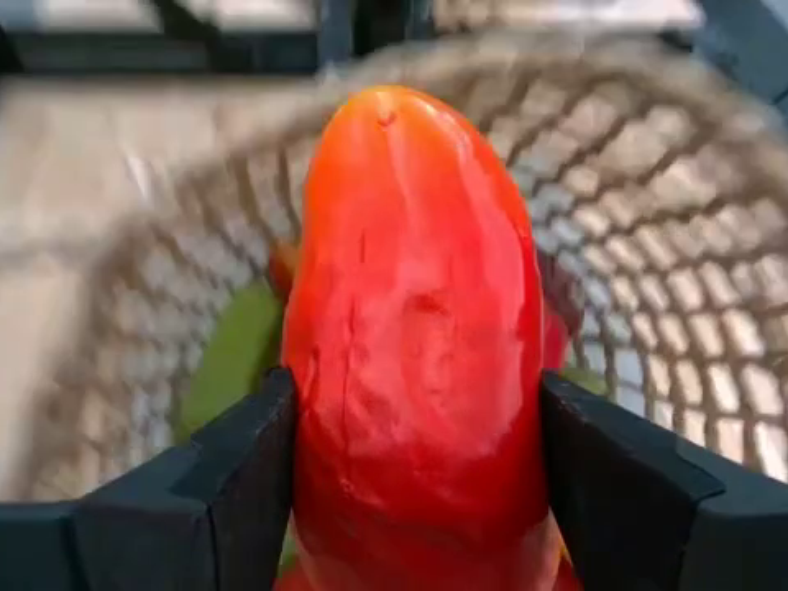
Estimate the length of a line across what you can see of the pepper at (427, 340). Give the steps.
Actual size ≈ 4.8 cm
Edges: (282, 349), (542, 333)
Size in pixels = √((542 - 282)² + (349 - 333)²) = 260 px
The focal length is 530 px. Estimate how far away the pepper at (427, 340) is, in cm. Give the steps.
Depth = focal length · actual size / size in pixels = 530 · 4.8 / 260 = 9.8 cm
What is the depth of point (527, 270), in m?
0.098
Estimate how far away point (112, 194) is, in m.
0.443
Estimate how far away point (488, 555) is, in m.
0.087
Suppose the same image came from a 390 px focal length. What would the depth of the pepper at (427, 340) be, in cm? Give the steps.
Depth = focal length · actual size / size in pixels = 390 · 4.8 / 260 = 7.2 cm
